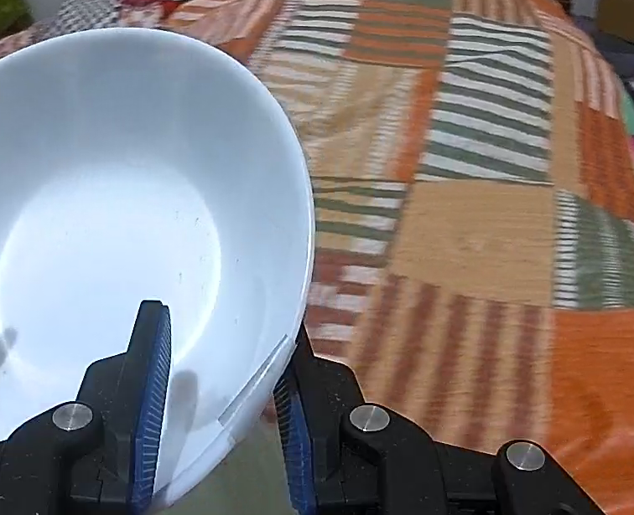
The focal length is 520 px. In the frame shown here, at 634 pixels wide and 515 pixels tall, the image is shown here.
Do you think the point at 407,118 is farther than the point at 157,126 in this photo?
Yes

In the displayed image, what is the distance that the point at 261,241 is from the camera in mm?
122

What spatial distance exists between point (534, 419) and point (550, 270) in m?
0.118

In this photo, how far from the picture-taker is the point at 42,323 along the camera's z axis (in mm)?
140

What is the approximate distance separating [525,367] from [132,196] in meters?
0.240

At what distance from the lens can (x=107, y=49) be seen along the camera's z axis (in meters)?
0.136

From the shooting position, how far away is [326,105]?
0.495 metres

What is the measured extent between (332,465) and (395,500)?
0.013 m

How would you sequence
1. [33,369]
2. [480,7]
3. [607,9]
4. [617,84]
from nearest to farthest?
[33,369] → [617,84] → [480,7] → [607,9]

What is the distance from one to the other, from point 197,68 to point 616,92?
0.559 m

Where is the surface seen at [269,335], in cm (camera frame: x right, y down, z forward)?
(-0.9, 1.6, 10.3)

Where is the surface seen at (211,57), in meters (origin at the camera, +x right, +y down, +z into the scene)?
(-0.027, -0.052, 0.126)

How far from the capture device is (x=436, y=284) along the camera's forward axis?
1.099ft

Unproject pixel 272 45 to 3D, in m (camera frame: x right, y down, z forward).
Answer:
(-0.046, -0.240, 0.554)

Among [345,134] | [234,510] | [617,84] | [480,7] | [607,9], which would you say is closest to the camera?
[234,510]

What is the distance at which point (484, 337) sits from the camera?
305 millimetres

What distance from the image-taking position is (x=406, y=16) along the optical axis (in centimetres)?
56.5

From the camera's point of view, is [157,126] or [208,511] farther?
[208,511]

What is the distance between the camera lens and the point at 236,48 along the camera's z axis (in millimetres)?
551

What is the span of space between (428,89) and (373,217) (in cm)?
19.1

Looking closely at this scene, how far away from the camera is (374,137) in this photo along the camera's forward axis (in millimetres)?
475

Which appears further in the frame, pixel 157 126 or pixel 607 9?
pixel 607 9

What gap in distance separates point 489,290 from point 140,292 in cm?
25.1
